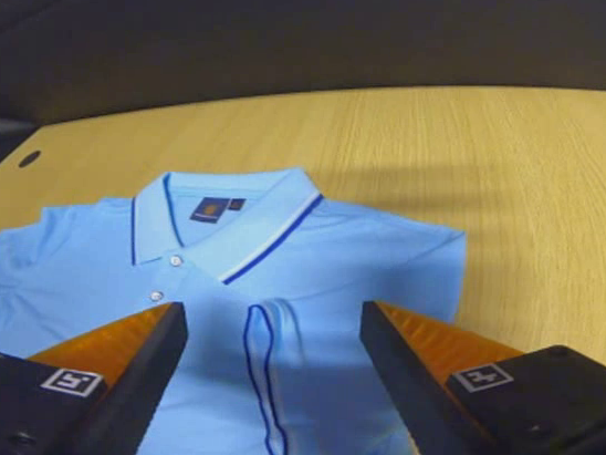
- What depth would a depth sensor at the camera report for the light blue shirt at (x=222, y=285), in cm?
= 26.5
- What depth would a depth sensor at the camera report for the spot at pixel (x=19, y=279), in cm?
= 30.5
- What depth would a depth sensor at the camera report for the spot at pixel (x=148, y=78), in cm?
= 43.0
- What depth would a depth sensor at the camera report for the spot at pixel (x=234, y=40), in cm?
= 35.6
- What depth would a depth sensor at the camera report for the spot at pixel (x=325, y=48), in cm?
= 36.1
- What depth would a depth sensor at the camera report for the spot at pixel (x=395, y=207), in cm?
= 29.5
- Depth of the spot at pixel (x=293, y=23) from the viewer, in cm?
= 32.6
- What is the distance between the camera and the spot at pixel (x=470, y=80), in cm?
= 37.6
